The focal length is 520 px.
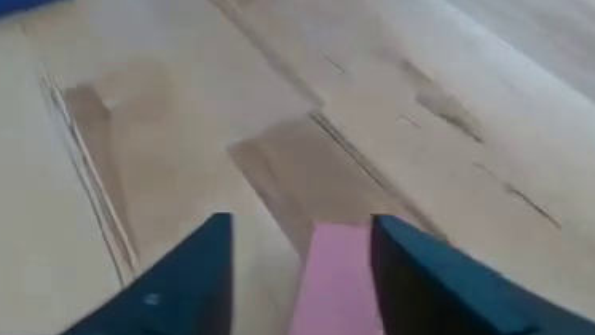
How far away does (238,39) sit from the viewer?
0.23 m

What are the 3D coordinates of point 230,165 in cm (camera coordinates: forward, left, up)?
(18.5, 2.4, 0.1)

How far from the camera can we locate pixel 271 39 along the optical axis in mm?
229

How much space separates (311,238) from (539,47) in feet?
0.45

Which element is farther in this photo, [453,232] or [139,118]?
[139,118]

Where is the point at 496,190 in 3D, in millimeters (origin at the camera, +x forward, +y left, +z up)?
(180, -67, -8)

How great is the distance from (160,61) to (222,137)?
54 millimetres

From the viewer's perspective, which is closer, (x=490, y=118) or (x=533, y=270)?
(x=533, y=270)

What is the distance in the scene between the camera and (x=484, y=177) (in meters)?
0.18

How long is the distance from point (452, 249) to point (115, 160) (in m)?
0.13

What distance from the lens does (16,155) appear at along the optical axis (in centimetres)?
18.5

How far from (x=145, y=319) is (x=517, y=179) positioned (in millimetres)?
153

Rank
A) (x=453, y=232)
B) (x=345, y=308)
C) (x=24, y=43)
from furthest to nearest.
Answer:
(x=24, y=43), (x=453, y=232), (x=345, y=308)

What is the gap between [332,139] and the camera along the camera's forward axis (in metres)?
0.19

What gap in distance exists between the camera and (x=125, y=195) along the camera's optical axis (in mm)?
176

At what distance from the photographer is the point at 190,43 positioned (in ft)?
0.74

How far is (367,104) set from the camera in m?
0.20
